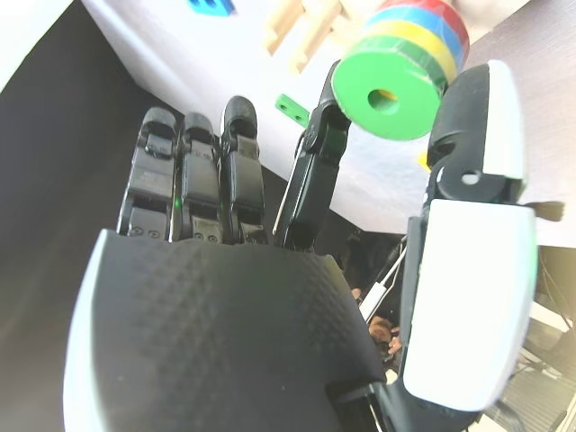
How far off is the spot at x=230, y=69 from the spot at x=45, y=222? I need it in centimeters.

My estimate is 52 centimeters.

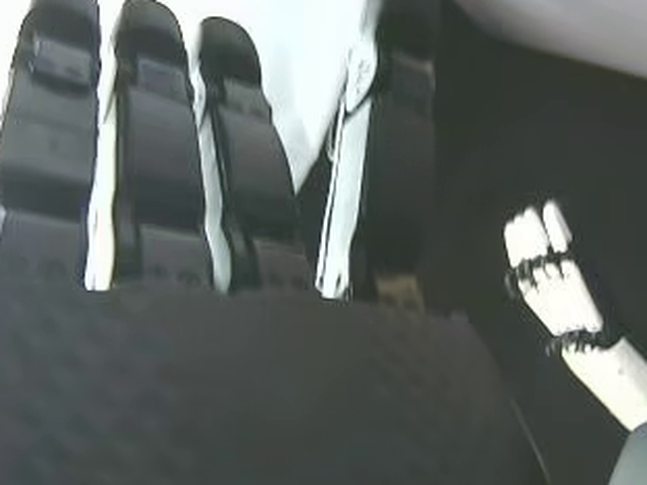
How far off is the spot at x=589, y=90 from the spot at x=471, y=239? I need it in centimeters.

My estimate is 26 centimeters.

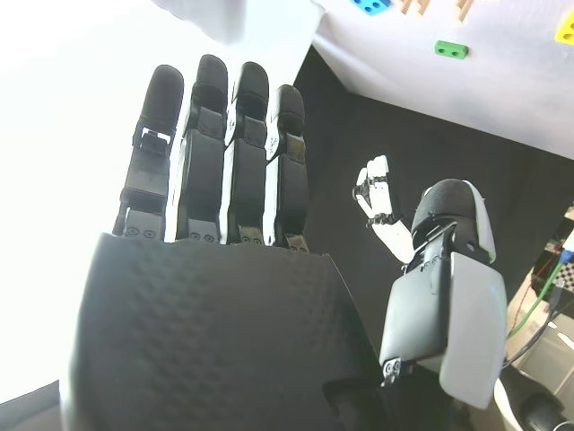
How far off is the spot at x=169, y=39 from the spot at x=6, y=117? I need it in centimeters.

My estimate is 25 centimeters.

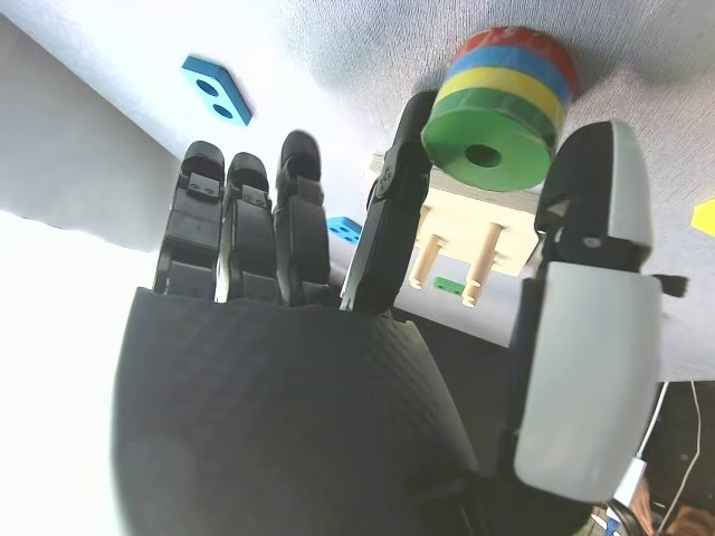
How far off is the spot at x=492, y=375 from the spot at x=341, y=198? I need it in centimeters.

My estimate is 67 centimeters.

